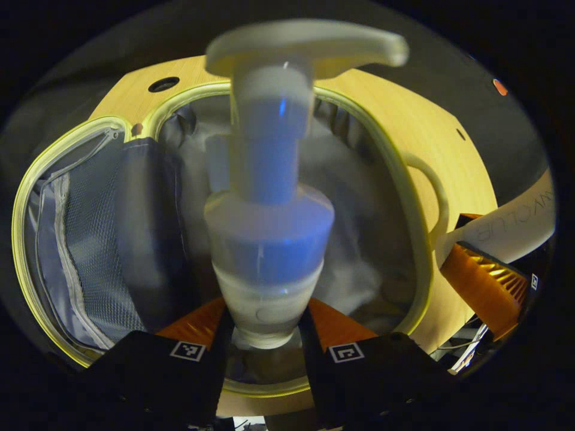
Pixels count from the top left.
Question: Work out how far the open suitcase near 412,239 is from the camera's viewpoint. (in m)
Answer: Around 0.139 metres

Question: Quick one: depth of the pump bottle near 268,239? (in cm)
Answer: Around 5.9 centimetres

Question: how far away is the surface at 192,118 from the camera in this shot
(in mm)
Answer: Around 155 millimetres

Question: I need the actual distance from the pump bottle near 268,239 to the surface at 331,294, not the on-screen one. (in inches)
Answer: Around 6.3 inches

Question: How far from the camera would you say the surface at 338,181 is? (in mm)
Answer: Around 203 millimetres

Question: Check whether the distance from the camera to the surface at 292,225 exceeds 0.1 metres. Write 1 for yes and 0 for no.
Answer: 0

